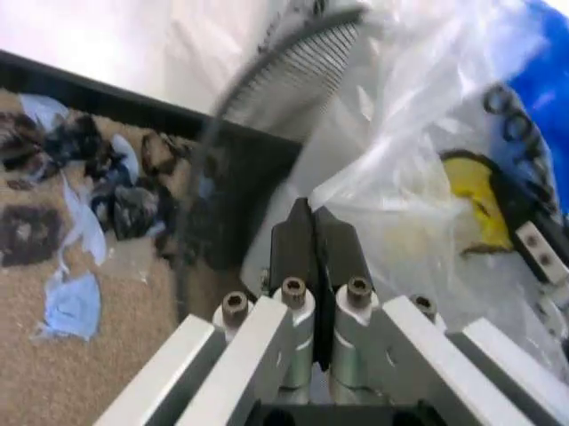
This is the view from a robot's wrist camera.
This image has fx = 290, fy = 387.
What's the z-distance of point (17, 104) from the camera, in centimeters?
38.1 centimeters
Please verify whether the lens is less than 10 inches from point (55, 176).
no
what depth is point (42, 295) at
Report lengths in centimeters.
33.7 centimeters
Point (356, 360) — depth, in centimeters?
9.1 centimeters
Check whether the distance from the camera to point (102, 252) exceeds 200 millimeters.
yes
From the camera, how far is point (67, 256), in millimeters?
359 millimeters
